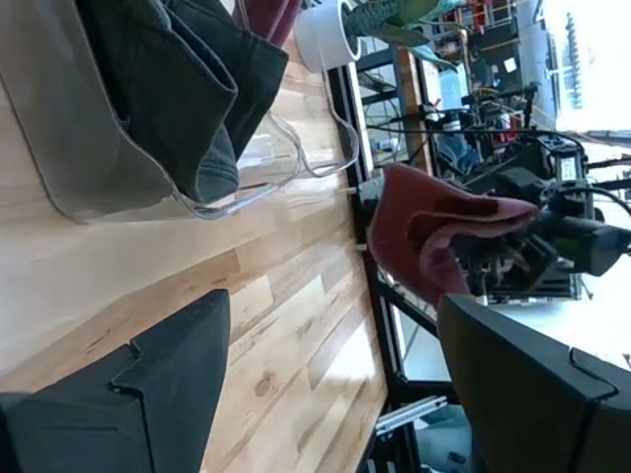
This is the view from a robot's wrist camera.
How far is the cloth at pixel (x=191, y=71) in front of your fingers, counting only the direction they point in cm? Round it.
Answer:
~12 centimeters
Sideways distance, fingertips to the cloth at pixel (x=191, y=71) in cm? Round it.
Answer:
left: 7 centimeters
